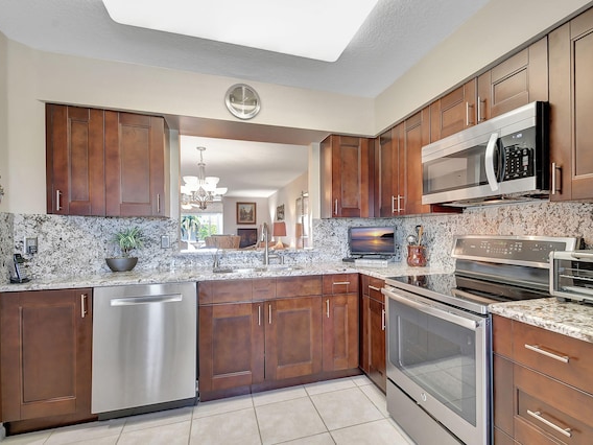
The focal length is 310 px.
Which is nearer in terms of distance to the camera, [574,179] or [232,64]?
[574,179]

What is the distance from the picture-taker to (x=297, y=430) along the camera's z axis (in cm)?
188

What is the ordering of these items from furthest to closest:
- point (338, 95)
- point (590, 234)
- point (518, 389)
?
point (338, 95) > point (590, 234) > point (518, 389)

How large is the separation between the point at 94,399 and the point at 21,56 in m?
2.29

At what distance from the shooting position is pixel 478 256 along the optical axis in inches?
76.9

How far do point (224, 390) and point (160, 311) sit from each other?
76 centimetres

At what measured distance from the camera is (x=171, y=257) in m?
2.64

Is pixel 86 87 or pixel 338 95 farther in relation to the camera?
pixel 338 95

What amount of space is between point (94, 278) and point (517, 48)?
286cm

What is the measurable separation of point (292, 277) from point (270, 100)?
147cm

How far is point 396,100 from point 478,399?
2.16m

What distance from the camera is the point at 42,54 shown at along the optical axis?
2171 millimetres

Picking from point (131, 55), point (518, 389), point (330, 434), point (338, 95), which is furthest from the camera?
point (338, 95)

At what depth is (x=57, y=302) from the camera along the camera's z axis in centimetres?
197

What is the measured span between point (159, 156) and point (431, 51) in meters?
2.10

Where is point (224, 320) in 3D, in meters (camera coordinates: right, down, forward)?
(-0.51, 0.70, 2.23)

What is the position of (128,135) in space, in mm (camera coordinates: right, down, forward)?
(-1226, -641, 2309)

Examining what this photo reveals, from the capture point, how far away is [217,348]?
2.22 meters

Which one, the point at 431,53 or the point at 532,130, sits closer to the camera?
the point at 532,130

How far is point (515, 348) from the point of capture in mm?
1181

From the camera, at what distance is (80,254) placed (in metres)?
2.40

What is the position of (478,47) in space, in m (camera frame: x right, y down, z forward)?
(1.04, -0.99, 1.69)

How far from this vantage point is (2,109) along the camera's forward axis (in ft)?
6.75
